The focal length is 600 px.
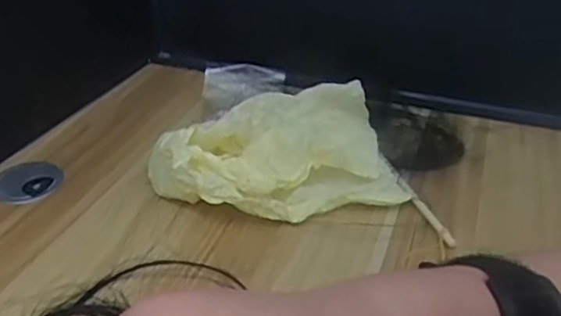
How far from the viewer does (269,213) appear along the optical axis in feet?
1.466

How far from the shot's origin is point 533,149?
1.804 feet

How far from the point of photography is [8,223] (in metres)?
0.460

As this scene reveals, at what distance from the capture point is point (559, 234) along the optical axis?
0.494 m

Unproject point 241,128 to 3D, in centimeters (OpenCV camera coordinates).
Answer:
(-3.3, -2.5, 50.2)

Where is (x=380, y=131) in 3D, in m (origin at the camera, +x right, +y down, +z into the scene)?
(0.094, -0.025, 0.560)

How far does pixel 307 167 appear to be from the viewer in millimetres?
478

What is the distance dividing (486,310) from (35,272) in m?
0.314

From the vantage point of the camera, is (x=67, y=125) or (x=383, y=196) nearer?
(x=383, y=196)

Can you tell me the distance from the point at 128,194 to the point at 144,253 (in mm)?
77

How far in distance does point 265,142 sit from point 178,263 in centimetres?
12.6

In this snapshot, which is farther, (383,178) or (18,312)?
(383,178)

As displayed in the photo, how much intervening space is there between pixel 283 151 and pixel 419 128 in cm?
17.0

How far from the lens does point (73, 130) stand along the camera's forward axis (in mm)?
593

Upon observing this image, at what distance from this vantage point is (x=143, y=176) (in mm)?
507

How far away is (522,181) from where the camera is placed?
0.526 m

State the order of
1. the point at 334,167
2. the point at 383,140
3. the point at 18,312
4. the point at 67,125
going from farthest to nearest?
the point at 67,125
the point at 383,140
the point at 334,167
the point at 18,312

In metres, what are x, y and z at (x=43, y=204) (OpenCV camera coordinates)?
(-0.193, 0.038, 0.486)

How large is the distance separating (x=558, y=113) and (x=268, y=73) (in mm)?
291

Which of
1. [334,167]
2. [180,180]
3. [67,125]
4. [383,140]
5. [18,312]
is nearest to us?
[18,312]

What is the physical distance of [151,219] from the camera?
1.532 ft

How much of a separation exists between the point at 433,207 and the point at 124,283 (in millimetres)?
239
